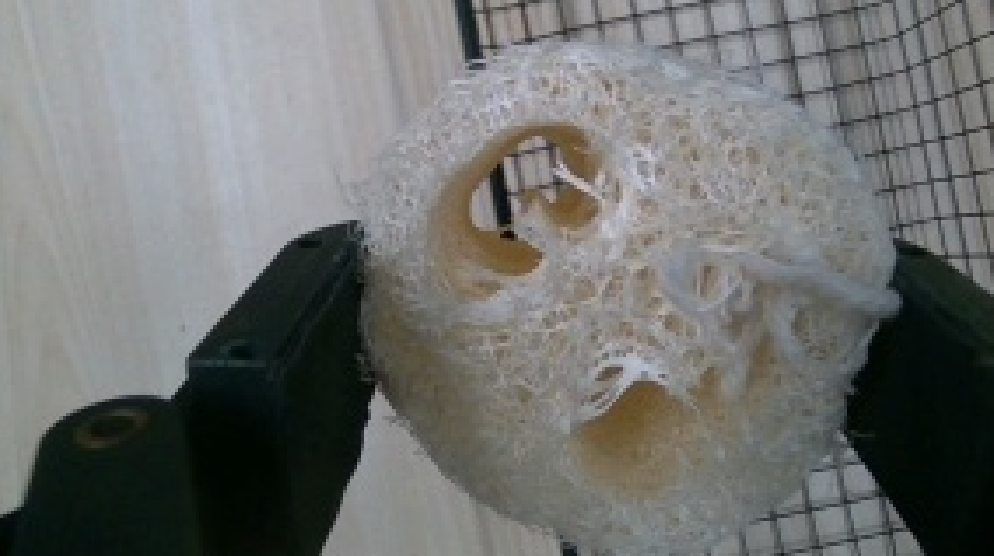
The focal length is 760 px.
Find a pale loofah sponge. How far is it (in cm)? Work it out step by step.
Location: (621, 351)
Edge pixels: (506, 510), (710, 69)
Span in pixels = √((710 − 506)² + (510 − 69)²) = 486 px
True span ≈ 5.1 cm
Depth = focal length × true span / span in pixels = 760 × 5.1 / 486 = 8.0 cm
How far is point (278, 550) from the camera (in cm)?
7.1
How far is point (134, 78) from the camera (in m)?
0.273
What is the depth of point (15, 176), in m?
0.273
